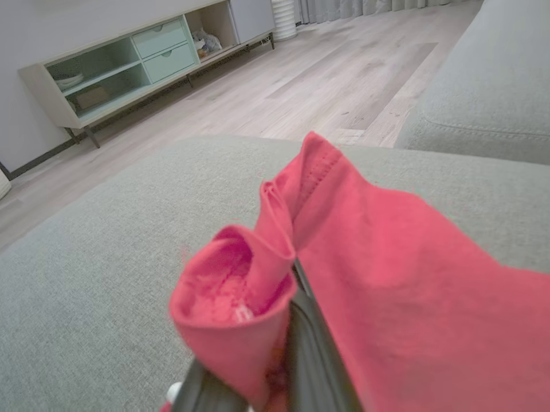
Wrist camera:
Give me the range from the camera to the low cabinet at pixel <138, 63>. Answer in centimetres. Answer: Roughly 181.8 cm from the viewpoint.
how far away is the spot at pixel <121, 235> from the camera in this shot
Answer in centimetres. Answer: I'd say 26.7 cm.
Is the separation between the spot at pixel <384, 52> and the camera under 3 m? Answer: yes
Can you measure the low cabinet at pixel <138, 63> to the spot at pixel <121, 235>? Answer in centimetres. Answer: Around 194.4 cm, point to point.
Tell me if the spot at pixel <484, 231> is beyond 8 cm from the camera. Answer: yes
